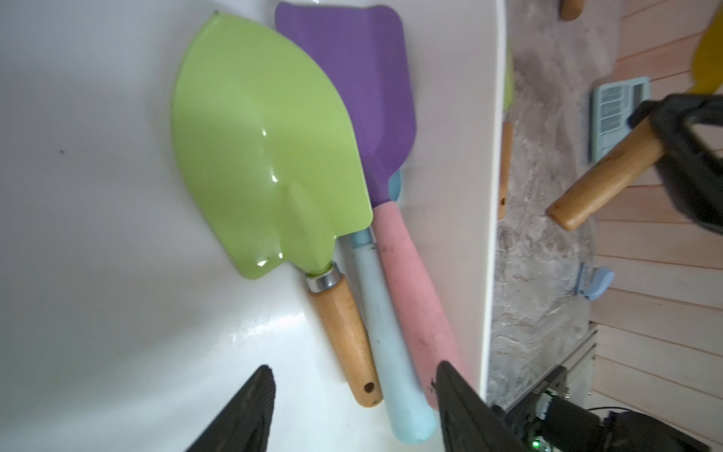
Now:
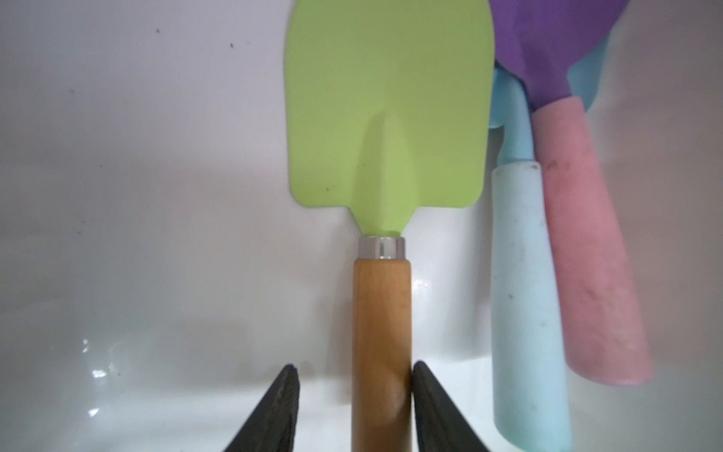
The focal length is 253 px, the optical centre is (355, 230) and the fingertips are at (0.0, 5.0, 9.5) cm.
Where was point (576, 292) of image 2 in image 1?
[414, 341]
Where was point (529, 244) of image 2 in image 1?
[381, 304]
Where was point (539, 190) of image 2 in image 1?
[379, 266]
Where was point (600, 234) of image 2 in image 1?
[418, 297]
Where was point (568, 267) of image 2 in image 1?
[406, 323]
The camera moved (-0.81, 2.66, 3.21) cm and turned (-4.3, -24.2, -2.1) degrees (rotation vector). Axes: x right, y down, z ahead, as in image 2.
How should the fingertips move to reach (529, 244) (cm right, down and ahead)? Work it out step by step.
Match in image 1: (381, 304)
Lens distortion: small
Corrected for the turn = (381, 304) rotated by (4.3, 24.2, 2.1) degrees = (497, 296)
Parallax in y = 296 − 244 = 52 px
Pixels from centre = 296 − 230 = 66 px
Depth = (focal length × move down − pixels from centre × move ahead) ÷ parallax = (253 × 2.66 − 66 × 3.21) ÷ 52 = (672.98 − 211.86) ÷ 52 = 461.12 ÷ 52 = 8.9 cm
Right of the camera = (x − centre x) × depth ÷ focal length = (529 − 355) × 8.9 ÷ 253 = 6.1 cm
Down from the camera = (y − centre y) × depth ÷ focal length = (244 − 230) × 8.9 ÷ 253 = 0.5 cm
Offset = (right, down, depth) − fingertips = (6.1, 0.5, 8.9) − (0.0, 5.0, 9.5) = (6.1, -4.5, -0.6) cm
Would closing now pinch that exact spot? no
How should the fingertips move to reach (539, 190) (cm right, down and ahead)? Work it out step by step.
Match in image 1: (379, 266)
Lens distortion: small, but non-square pixels can throw off triangulation
Estimated depth ≈ 9.6 cm
Right of the camera = (x − centre x) × depth ÷ focal length = (539 − 355) × 9.6 ÷ 253 = 7.0 cm
Down from the camera = (y − centre y) × depth ÷ focal length = (190 − 230) × 9.6 ÷ 253 = -1.5 cm
Offset = (right, down, depth) − fingertips = (7.0, -1.5, 9.6) − (0.0, 5.0, 9.5) = (7.0, -6.5, 0.1) cm
Would closing now pinch that exact spot? no
